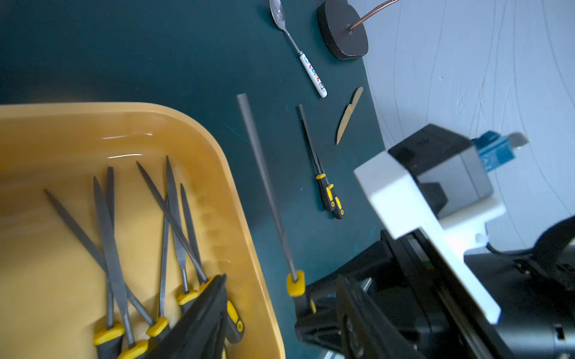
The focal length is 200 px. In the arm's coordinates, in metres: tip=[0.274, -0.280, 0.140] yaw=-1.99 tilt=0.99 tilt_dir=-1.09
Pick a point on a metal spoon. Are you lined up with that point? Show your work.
Metal spoon: at (280, 24)
Where the gripper would land, going straight down: (193, 260)
Offset right in the picture ≈ 0.103 m
Offset up in the picture ≈ 0.326 m
Picture right, in the arm's axes = (cos(yaw), sin(yaw)) = (cos(-1.99), sin(-1.99)) = (-0.407, -0.913)
Picture up, in the arm's axes = (-sin(yaw), cos(yaw)) = (0.913, -0.407)
Move = offset right * picture right + offset up * picture up = 0.103 * (-0.407, -0.913) + 0.326 * (0.913, -0.407) = (0.256, -0.227) m
Goal = tip + move = (0.274, -0.280) + (0.256, -0.227) = (0.530, -0.507) m
Length of the move = sqrt(0.256^2 + (-0.227)^2) = 0.342 m
Lined up (within 0.02 m)? 0.342 >= 0.02, so no
